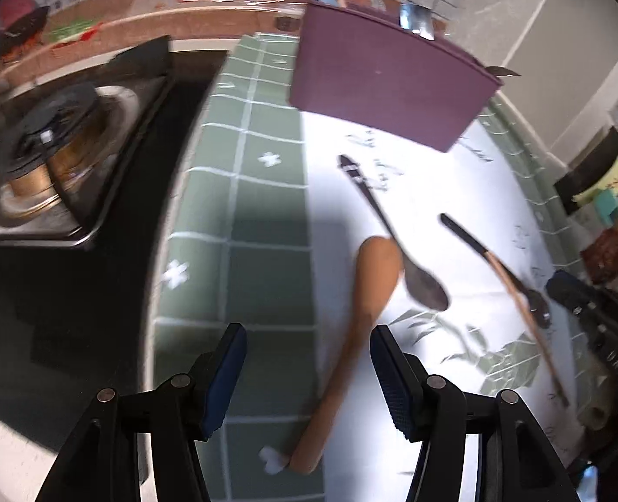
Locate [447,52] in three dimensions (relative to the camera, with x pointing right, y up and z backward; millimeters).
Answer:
(111, 159, -148)

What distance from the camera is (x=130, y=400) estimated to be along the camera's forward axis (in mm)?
62

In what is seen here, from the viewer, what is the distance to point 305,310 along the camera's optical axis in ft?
0.458

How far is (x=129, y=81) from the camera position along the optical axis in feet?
0.612

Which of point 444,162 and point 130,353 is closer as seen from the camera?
point 130,353

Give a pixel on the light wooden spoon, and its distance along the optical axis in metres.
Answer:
(352, 347), 0.135 metres

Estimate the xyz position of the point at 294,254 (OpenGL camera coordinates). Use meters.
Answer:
(-0.008, -0.002, -0.154)

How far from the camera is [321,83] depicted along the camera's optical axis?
0.195m

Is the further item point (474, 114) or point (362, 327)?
point (474, 114)

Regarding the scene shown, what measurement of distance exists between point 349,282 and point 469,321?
96mm

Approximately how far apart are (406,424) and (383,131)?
245 millimetres

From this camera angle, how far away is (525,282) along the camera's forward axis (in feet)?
0.632

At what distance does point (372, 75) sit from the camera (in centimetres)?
18.3

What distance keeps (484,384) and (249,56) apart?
1.323 ft

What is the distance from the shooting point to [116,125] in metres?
0.164

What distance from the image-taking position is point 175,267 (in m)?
0.129

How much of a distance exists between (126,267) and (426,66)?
0.258 m

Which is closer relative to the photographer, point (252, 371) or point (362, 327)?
point (252, 371)
